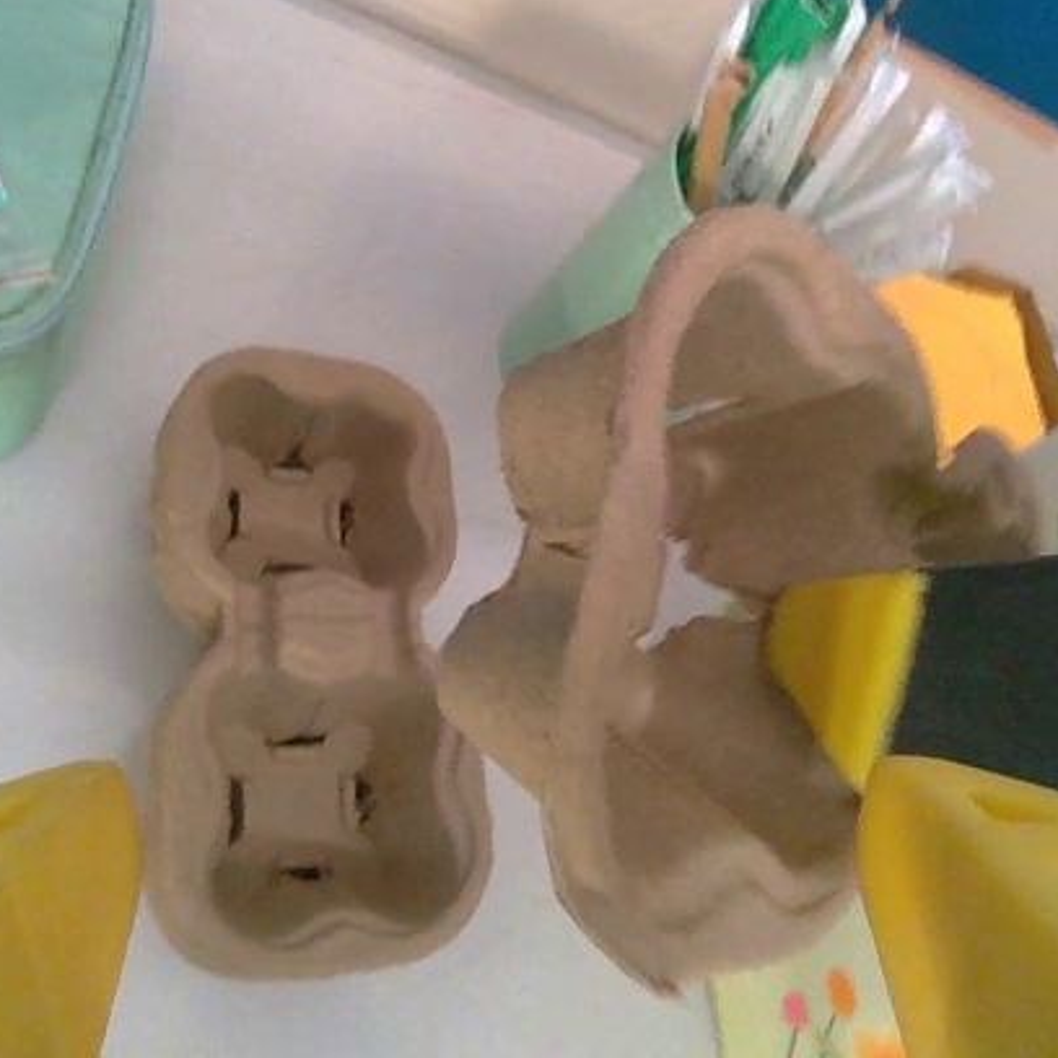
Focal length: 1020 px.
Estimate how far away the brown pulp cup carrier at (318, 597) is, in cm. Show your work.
Real size ≈ 20.9 cm
Opposite edges: (318, 359), (318, 973)
Size in the image = 973 − 359 = 614 px
Depth = focal length × real size ÷ size in the image = 1020 × 20.9 ÷ 614 = 34.7 cm
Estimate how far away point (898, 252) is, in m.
0.377
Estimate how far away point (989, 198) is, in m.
0.725
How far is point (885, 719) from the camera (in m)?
0.151
